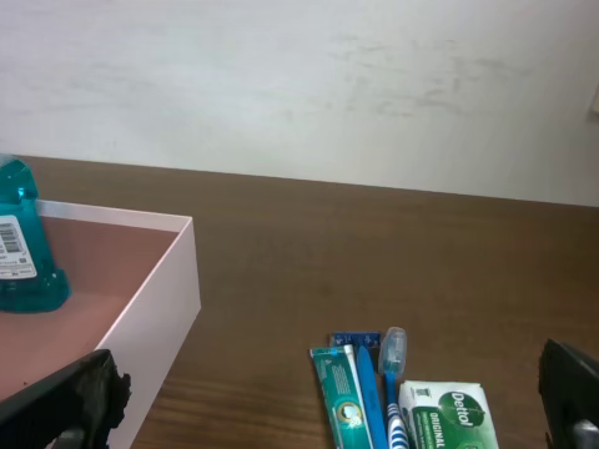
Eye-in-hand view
<question>If I tell a helper to swap the green Dettol soap pack with the toothpaste tube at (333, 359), in which direction would they carry the green Dettol soap pack across the image, right or left?</question>
<answer>left</answer>
<question>In an unmirrored copy of the camera image, which side of the green Dettol soap pack would the toothpaste tube appear on: left or right?</question>
<answer>left</answer>
